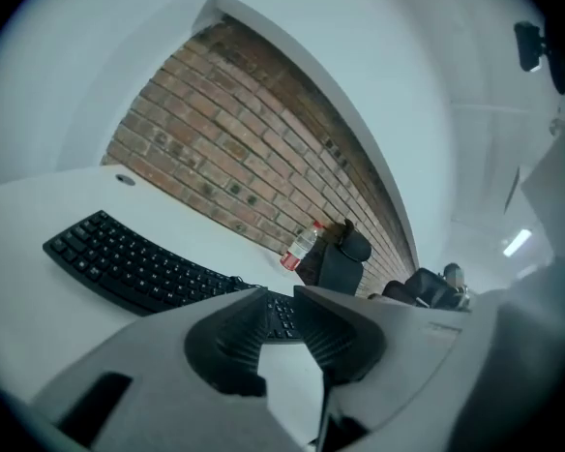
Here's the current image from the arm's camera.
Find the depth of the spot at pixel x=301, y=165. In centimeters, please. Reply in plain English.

From the viewpoint of this photo, the spot at pixel x=301, y=165 is 62.5 cm away.

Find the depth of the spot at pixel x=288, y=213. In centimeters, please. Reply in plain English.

From the viewpoint of this photo, the spot at pixel x=288, y=213 is 69.1 cm away.

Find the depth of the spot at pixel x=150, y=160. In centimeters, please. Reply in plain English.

From the viewpoint of this photo, the spot at pixel x=150, y=160 is 38.3 cm away.

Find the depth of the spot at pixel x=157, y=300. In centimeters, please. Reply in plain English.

From the viewpoint of this photo, the spot at pixel x=157, y=300 is 13.7 cm away.

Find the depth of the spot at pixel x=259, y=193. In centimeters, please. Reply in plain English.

From the viewpoint of this photo, the spot at pixel x=259, y=193 is 59.8 cm away.

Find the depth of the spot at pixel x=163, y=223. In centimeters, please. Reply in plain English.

From the viewpoint of this photo, the spot at pixel x=163, y=223 is 31.5 cm away.

